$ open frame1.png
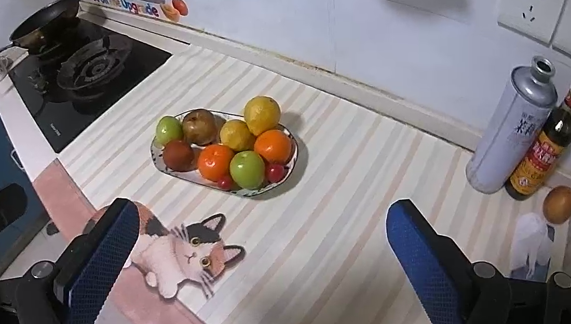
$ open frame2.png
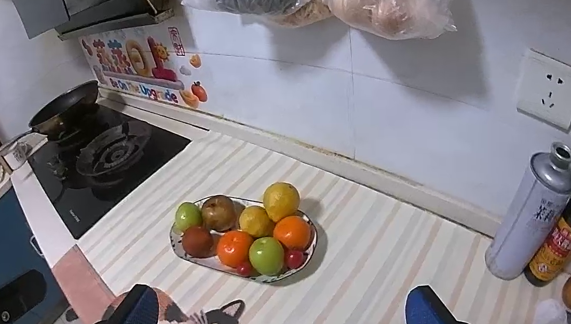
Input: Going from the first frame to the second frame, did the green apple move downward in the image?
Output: yes
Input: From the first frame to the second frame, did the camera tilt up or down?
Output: up
